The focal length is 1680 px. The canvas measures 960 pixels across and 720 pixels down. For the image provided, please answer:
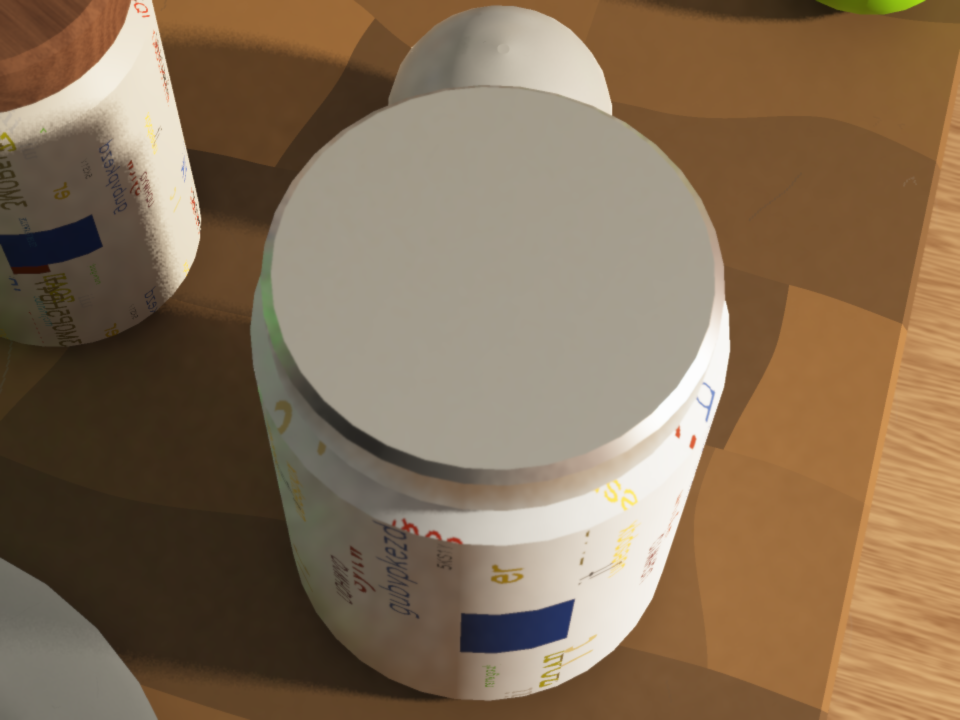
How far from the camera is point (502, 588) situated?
0.31 meters

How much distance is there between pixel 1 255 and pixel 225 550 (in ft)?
0.28

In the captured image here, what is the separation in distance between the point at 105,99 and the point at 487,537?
128 mm

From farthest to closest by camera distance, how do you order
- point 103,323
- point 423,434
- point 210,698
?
point 103,323 → point 210,698 → point 423,434

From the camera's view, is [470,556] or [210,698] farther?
[210,698]

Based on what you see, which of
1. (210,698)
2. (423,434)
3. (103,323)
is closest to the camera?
(423,434)

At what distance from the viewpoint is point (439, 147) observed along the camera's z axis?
12.12 inches

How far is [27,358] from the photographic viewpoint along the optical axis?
0.42 metres

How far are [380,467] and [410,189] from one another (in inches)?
2.09

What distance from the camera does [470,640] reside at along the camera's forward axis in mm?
340

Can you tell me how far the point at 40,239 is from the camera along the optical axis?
0.37 metres

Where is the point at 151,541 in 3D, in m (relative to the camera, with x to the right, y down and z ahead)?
(-0.078, 0.043, 0.399)

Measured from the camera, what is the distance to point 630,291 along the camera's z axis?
294 mm

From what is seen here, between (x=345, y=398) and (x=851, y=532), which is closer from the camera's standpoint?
(x=345, y=398)

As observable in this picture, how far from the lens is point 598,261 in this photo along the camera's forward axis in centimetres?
29.7

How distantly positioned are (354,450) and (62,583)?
0.455 ft

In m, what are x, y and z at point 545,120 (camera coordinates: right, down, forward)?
(0.012, -0.044, 0.311)

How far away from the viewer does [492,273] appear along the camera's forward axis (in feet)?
0.97

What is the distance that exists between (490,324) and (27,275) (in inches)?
5.63

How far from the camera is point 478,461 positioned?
0.28 meters

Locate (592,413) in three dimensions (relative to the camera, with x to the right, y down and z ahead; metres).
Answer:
(0.019, 0.009, 0.283)

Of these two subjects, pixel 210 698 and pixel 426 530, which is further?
pixel 210 698
